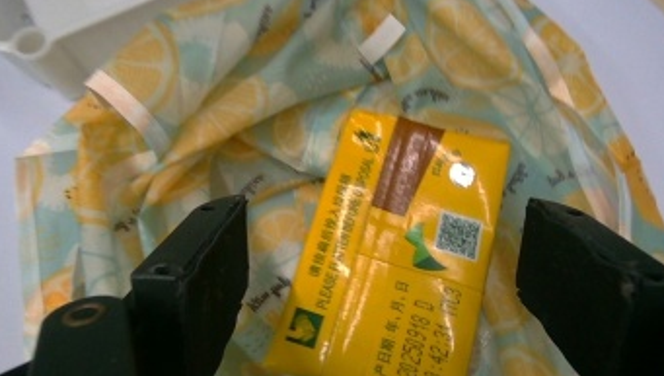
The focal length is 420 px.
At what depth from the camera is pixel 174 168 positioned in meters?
0.16

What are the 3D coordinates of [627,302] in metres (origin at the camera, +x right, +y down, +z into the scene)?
(0.046, 0.018, 0.064)

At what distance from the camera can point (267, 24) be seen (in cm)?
16.5

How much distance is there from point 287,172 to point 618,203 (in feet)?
0.48

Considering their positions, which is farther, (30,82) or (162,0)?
(30,82)

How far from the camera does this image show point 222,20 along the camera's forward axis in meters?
0.16

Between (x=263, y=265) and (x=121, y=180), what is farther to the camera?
(x=263, y=265)

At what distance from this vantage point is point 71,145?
19.3 cm

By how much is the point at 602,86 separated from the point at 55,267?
296 millimetres

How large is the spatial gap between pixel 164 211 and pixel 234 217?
84mm

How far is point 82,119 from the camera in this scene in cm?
19.4

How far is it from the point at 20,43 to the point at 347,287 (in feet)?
0.64

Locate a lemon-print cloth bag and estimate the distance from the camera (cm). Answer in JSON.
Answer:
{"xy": [252, 104], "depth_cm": 17.0}

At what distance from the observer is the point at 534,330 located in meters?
0.17

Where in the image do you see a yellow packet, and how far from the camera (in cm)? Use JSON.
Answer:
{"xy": [388, 279], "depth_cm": 9.0}

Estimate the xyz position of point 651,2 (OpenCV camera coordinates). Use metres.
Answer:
(0.199, -0.115, 0.258)

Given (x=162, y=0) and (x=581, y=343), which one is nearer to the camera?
(x=581, y=343)

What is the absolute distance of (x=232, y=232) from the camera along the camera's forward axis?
0.09 metres

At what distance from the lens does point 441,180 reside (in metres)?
0.10
